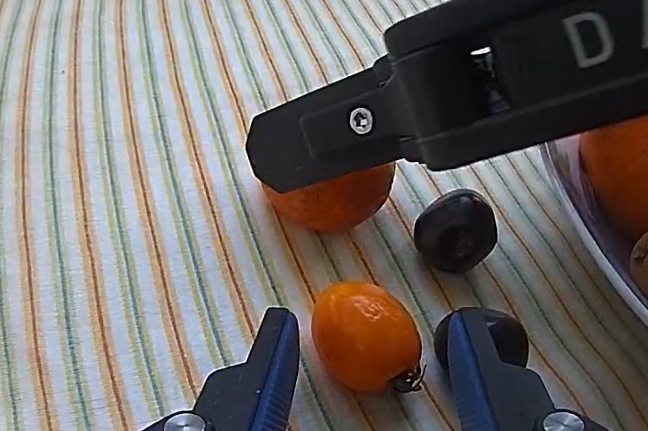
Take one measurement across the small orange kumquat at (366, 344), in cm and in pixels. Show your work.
True size ≈ 2.7 cm
Edge pixels: (366, 282), (366, 395)
Size in pixels = 395 - 282 = 113 px
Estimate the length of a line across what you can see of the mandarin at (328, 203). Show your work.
True size ≈ 3.3 cm
Edge pixels: (276, 213), (389, 193)
Size in pixels = √((389 - 276)² + (213 - 193)²) = 115 px
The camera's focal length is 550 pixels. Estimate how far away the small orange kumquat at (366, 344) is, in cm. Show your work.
Depth = focal length × true size / size in pixels = 550 × 2.7 / 113 = 13.1 cm
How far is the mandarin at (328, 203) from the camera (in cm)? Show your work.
Depth = focal length × true size / size in pixels = 550 × 3.3 / 115 = 15.8 cm
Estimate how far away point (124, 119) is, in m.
0.17
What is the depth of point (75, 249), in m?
0.13
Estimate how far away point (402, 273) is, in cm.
15.9
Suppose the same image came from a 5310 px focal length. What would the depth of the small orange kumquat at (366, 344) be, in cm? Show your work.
Depth = focal length × true size / size in pixels = 5310 × 2.7 / 113 = 126.9 cm
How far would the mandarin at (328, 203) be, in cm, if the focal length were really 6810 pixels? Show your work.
Depth = focal length × true size / size in pixels = 6810 × 3.3 / 115 = 195.4 cm
